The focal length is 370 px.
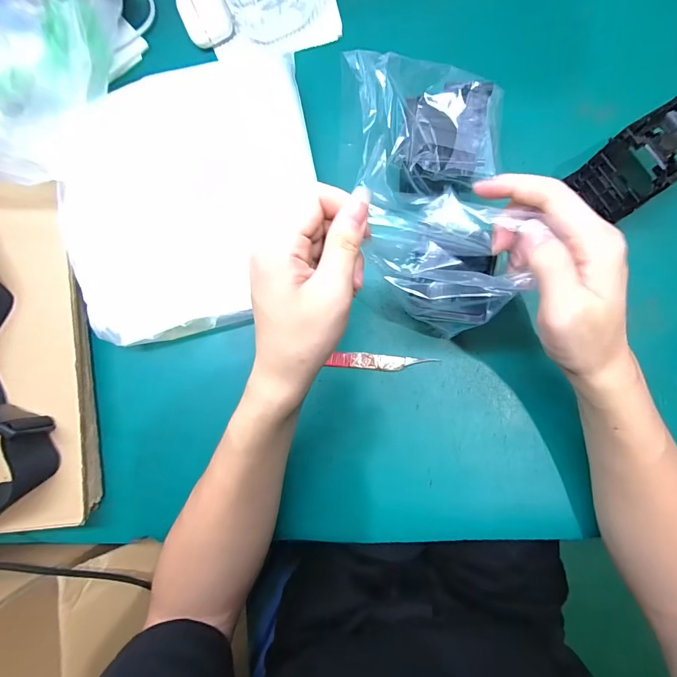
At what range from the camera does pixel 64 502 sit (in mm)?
339

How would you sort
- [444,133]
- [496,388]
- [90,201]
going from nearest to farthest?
[444,133] → [496,388] → [90,201]

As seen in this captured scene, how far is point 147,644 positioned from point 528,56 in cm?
61.9

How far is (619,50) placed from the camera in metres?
0.34

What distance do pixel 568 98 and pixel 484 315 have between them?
0.27 metres

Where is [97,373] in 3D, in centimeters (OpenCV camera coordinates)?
(-23.2, 3.5, 37.6)

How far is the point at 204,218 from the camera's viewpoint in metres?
0.43

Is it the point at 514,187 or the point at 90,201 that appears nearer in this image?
the point at 514,187

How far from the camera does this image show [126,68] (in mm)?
389

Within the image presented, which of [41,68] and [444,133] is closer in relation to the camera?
[444,133]

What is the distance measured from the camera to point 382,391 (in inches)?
13.31

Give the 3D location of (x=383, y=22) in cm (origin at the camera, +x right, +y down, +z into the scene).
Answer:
(4.9, -32.2, 37.8)

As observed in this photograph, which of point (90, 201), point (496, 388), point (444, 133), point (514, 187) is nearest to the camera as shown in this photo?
point (514, 187)

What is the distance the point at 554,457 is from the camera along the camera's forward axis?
316 mm

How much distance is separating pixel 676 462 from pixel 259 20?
504 millimetres

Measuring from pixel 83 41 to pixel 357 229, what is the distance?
0.32 meters

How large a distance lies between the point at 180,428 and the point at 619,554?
41.8 cm

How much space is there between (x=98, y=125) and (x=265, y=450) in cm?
32.2

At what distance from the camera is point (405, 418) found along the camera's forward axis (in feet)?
1.10

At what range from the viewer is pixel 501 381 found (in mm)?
326

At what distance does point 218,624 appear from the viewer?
0.29 meters

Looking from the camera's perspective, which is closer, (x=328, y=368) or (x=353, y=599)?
(x=328, y=368)

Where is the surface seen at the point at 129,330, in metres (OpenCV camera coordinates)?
(-0.193, -0.006, 0.361)
